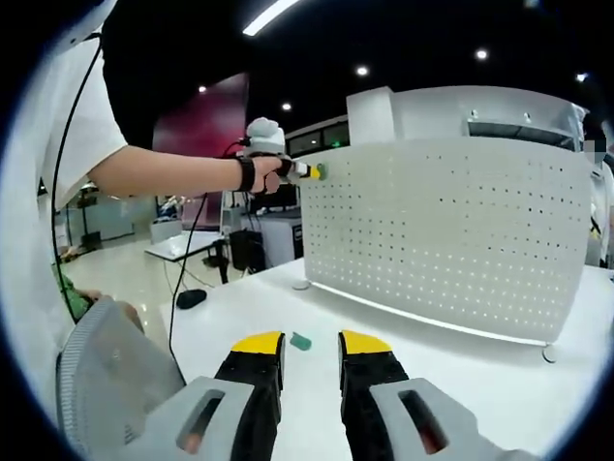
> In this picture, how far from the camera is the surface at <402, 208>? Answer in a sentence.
The scene depth at the surface at <402, 208> is 14.5 inches.
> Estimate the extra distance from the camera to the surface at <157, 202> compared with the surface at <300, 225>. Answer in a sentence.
The depth of the surface at <157, 202> exceeds that of the surface at <300, 225> by 81.8 inches.
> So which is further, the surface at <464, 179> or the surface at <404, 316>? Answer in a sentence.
Of the surface at <464, 179> and the surface at <404, 316>, the one farther from the camera is the surface at <404, 316>.
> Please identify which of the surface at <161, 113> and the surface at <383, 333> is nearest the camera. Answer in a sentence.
Of the surface at <161, 113> and the surface at <383, 333>, the lower depth value goes to the surface at <383, 333>.
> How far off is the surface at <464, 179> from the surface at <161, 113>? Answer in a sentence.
A string stretched from the surface at <161, 113> to the surface at <464, 179> would measure 48.1 inches.
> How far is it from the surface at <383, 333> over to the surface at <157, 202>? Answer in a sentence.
From the surface at <383, 333> to the surface at <157, 202> it is 243.0 inches.
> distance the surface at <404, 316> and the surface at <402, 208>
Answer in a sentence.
The vector from the surface at <404, 316> to the surface at <402, 208> has a length of 9.2 inches.
